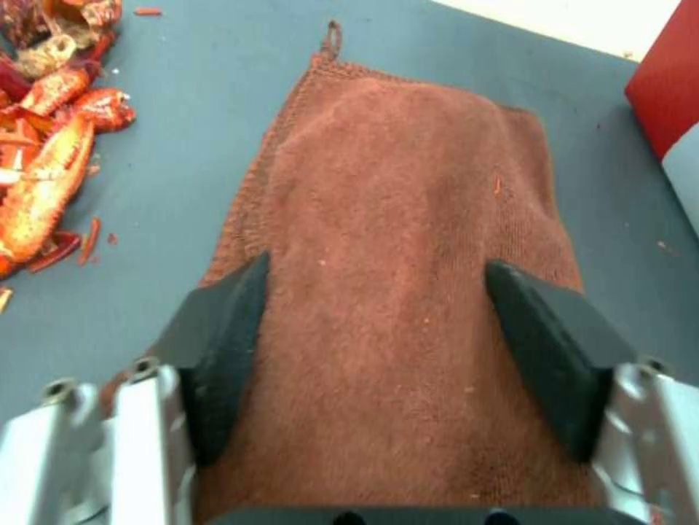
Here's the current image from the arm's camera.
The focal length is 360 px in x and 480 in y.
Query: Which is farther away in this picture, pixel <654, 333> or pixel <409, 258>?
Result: pixel <654, 333>
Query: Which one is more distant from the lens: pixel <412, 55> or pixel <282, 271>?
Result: pixel <412, 55>
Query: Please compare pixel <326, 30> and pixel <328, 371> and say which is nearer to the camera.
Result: pixel <328, 371>
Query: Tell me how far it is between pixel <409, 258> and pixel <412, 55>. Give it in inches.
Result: 5.8
